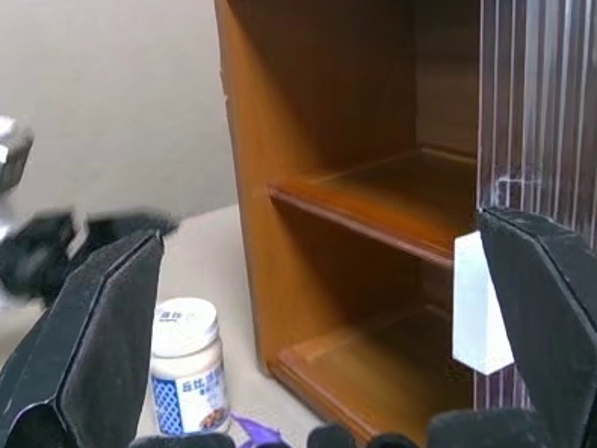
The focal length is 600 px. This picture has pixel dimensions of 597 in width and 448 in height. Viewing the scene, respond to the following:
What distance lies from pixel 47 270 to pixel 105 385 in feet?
1.077

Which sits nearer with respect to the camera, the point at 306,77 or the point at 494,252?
the point at 494,252

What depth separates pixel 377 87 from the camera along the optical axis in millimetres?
472

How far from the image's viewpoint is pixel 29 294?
1.260 ft

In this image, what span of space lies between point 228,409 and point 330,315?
0.115 meters

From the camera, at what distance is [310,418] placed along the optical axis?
420 mm

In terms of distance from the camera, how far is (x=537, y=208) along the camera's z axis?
26.2 cm

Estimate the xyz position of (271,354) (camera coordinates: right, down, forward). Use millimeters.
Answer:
(-21, 99, 465)

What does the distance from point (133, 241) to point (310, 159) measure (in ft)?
1.149

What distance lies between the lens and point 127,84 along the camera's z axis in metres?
0.777

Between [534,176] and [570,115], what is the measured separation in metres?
0.029

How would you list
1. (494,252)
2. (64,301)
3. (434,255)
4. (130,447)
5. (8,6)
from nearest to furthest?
(130,447), (64,301), (494,252), (434,255), (8,6)

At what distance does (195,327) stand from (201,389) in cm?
4.4

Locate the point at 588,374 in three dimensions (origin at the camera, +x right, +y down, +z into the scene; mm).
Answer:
(34, 18, 75)

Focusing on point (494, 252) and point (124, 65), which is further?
point (124, 65)

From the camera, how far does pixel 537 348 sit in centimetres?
8.9

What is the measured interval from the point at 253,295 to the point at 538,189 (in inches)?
9.65

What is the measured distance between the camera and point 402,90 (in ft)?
1.604

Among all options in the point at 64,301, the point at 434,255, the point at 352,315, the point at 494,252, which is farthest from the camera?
the point at 352,315

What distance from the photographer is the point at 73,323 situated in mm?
78

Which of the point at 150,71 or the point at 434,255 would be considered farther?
the point at 150,71

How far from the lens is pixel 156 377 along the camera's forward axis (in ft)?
1.271

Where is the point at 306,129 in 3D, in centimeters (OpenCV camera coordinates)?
(0.6, -7.0, 43.8)
